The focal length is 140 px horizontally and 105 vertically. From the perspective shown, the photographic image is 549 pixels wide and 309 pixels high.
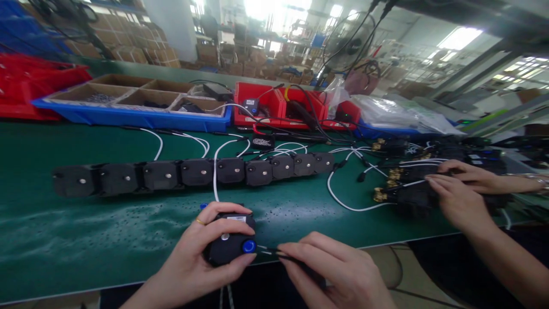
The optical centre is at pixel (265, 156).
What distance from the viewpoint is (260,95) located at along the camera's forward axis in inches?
21.78

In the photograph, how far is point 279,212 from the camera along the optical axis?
0.913 ft

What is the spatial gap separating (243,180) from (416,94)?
1.245 meters

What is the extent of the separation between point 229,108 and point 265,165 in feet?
0.962

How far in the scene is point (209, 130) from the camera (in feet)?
1.367

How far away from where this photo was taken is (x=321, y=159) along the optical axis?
0.316m

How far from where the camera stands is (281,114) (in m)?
0.456

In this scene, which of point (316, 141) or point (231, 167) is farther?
point (316, 141)

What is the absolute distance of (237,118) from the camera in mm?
432

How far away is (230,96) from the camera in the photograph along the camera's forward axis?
16.59 inches

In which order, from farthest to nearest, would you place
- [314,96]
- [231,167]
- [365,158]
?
[314,96]
[365,158]
[231,167]

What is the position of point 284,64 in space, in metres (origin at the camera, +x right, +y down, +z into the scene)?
(0.505, -3.319, 3.689)

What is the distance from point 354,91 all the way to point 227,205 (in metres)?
1.230

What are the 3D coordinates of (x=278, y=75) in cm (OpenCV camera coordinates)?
(33.0, -284.5, 361.4)

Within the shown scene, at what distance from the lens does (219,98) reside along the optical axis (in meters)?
0.417

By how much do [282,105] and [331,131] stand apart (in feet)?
0.756

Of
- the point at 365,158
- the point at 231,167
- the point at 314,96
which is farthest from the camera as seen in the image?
the point at 314,96

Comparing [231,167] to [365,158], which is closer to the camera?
[231,167]

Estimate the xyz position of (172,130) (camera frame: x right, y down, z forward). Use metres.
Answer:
(-0.271, -0.101, 0.397)

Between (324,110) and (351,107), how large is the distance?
163mm

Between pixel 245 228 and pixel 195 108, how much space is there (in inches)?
16.12

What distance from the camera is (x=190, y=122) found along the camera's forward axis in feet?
1.239
